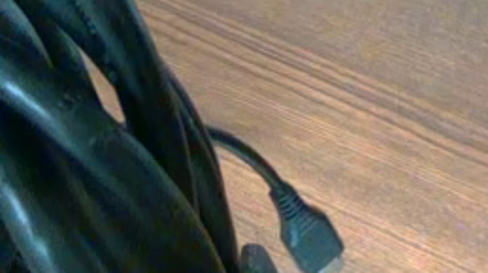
**Question:** Figure out the length of the small connector seen at 311,240. I need it in mm. Tell me briefly.
**Answer:** Approximately 57 mm.

**Question:** Width across the small connector seen at 311,240, please. I need it in mm. Tell me briefly.
**Answer:** 30 mm wide.

**Question:** How far away from the viewer does the small connector seen at 311,240 sit in mm? Tell me briefly.
**Answer:** That's 382 mm.

